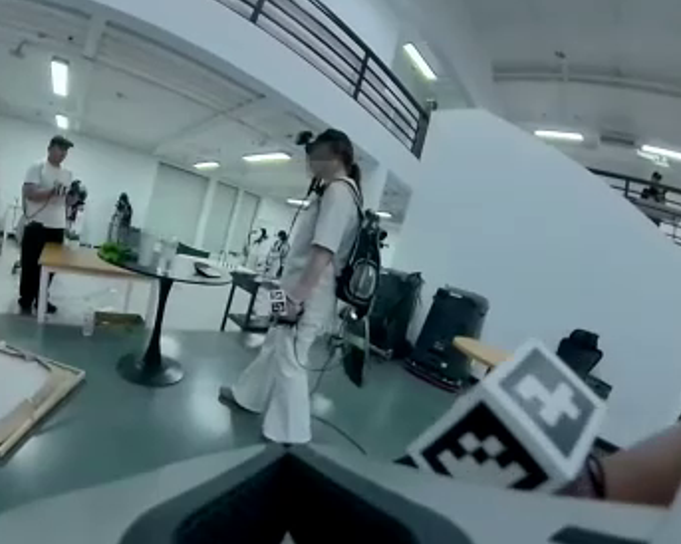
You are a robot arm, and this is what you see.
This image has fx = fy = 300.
true distance the spot at pixel [169, 112] to the spot at pixel [531, 80] - 7.19 m
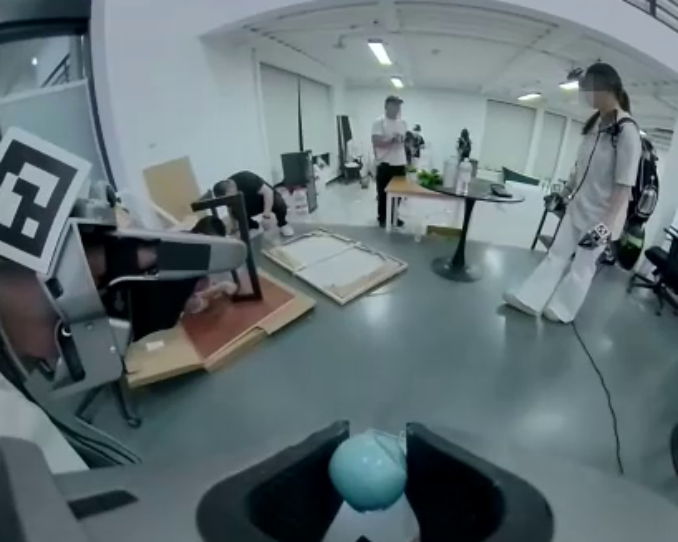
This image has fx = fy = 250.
true distance the spot at pixel [461, 105] to the spot at pixel [348, 208] - 4.59 m
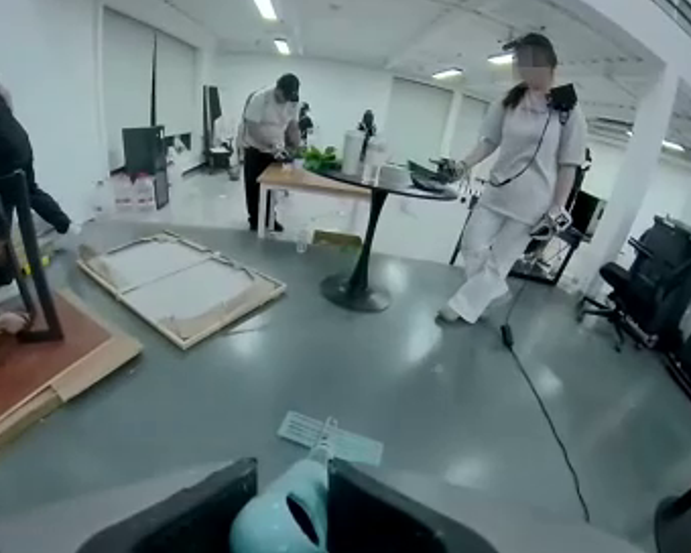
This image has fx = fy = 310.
true distance the spot at pixel [147, 159] to the spot at pixel [263, 43] - 3.62 m
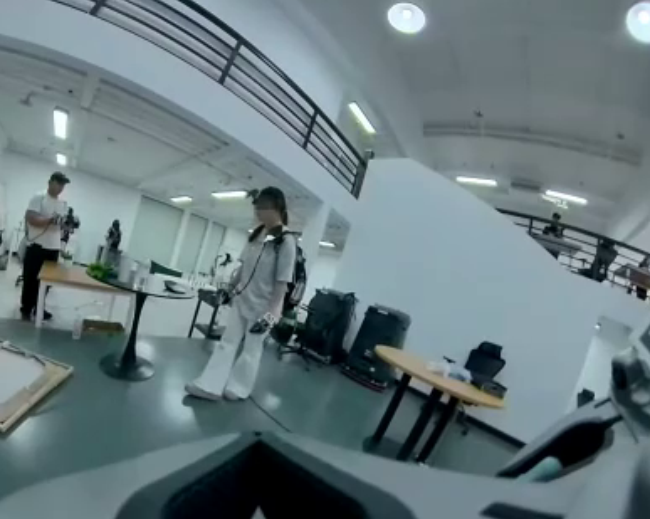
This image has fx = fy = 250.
true distance the spot at pixel [429, 130] to the spot at pixel [246, 148] - 6.11 m
